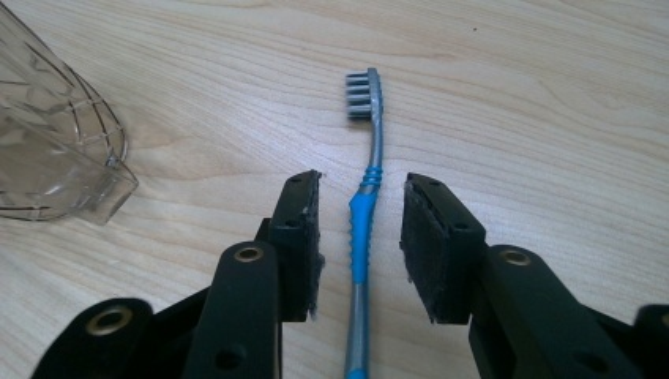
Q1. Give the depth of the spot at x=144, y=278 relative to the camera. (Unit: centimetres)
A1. About 15.1 centimetres from the camera.

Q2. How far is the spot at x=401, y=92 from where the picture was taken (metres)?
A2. About 0.178 metres from the camera.

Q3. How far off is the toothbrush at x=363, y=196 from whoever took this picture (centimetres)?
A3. Approximately 14.7 centimetres.

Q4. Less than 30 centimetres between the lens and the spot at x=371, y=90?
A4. Yes

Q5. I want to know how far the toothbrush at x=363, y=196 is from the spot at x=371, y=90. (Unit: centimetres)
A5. ~5.5 centimetres

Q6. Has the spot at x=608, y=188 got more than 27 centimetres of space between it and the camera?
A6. No

